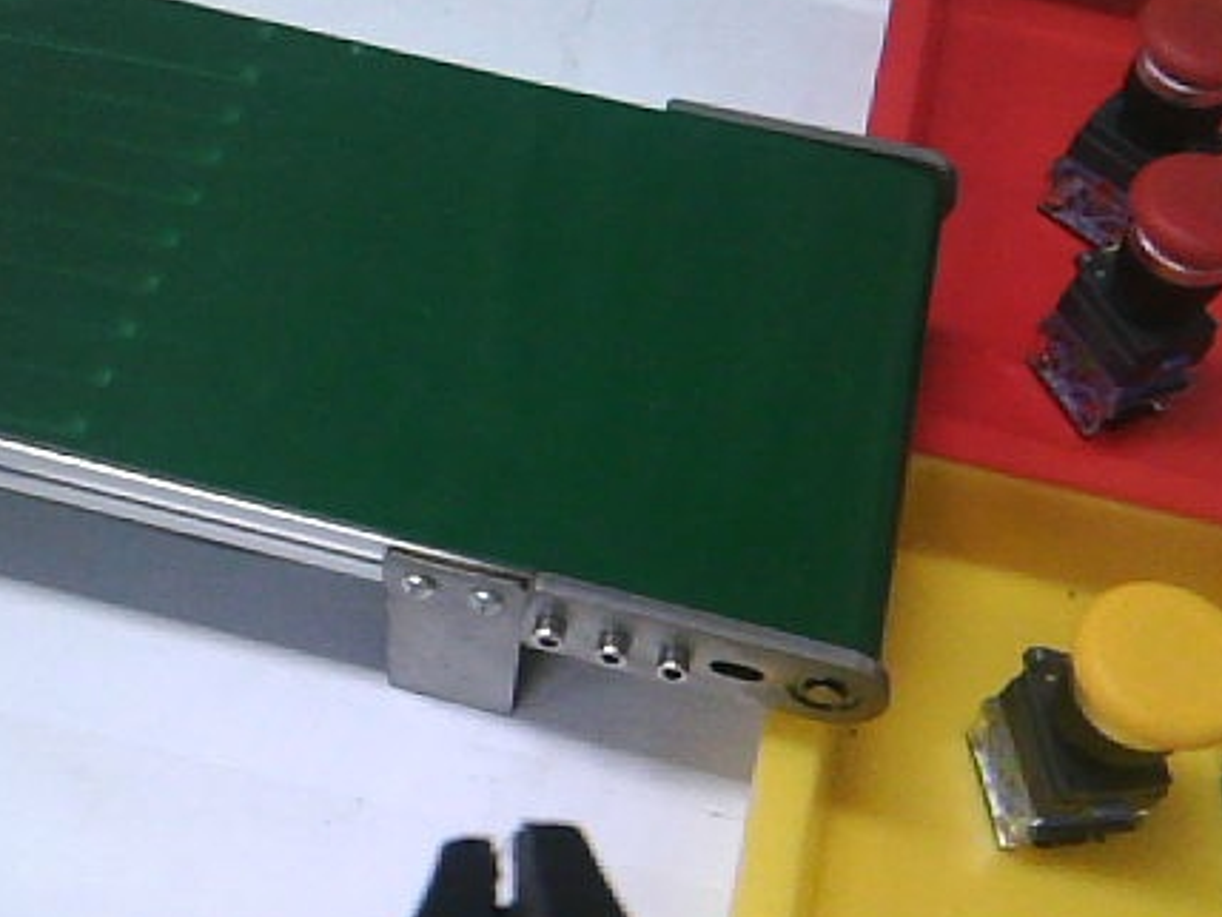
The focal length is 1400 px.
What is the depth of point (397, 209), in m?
0.356
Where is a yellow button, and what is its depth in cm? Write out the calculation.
Pixel: (1169, 679)
Edges: (1163, 585), (1163, 750)
Apparent span = 750 - 585 = 165 px
True span ~ 3.6 cm
Distance = focal length * true span / apparent span = 1400 * 3.6 / 165 = 30.5 cm
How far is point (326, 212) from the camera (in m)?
0.354
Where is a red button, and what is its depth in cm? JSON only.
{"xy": [1212, 38], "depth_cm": 39.3}
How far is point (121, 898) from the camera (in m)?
0.335
